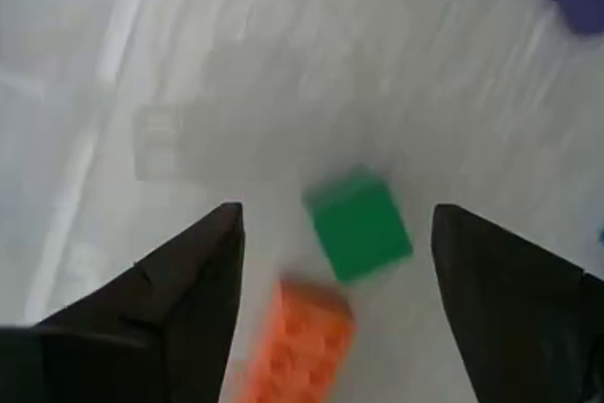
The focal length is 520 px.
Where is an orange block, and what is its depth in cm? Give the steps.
Pixel: (285, 347)
Edge pixels: (257, 344), (334, 376)
Span in pixels = √((334 − 257)² + (376 − 344)²) = 83 px
Physical span ≈ 3.4 cm
Depth = focal length × physical span ÷ span in pixels = 520 × 3.4 ÷ 83 = 21.3 cm
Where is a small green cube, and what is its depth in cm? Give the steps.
Pixel: (357, 227)
Edge pixels: (338, 179), (377, 267)
Span in pixels = √((377 − 338)² + (267 − 179)²) = 96 px
Physical span ≈ 3.7 cm
Depth = focal length × physical span ÷ span in pixels = 520 × 3.7 ÷ 96 = 20.0 cm
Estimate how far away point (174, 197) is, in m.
0.211
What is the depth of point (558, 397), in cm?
6.4
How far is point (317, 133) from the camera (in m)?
0.211
